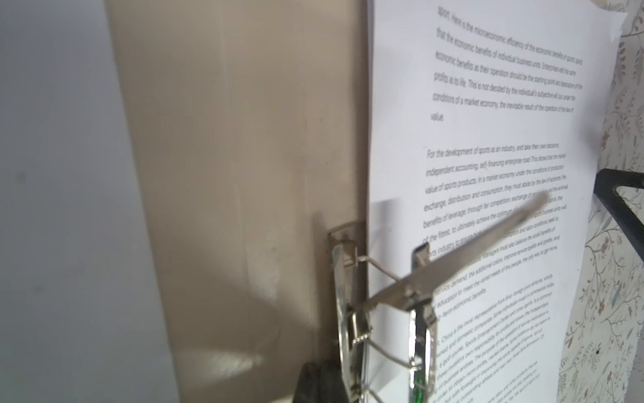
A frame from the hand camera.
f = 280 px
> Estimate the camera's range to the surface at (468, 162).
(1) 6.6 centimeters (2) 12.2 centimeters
(2) 12.2 centimeters
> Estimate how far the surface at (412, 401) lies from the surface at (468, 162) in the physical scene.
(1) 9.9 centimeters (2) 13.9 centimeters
(1) 9.9 centimeters
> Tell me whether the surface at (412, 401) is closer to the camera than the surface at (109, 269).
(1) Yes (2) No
(2) No
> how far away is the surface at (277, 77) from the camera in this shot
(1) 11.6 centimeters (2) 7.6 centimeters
(2) 7.6 centimeters
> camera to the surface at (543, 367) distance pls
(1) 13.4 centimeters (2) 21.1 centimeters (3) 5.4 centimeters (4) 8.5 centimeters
(2) 21.1 centimeters
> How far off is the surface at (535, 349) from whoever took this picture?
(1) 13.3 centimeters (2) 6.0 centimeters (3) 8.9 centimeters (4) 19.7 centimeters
(4) 19.7 centimeters
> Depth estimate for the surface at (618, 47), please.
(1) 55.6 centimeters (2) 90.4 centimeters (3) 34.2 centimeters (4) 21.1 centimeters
(4) 21.1 centimeters
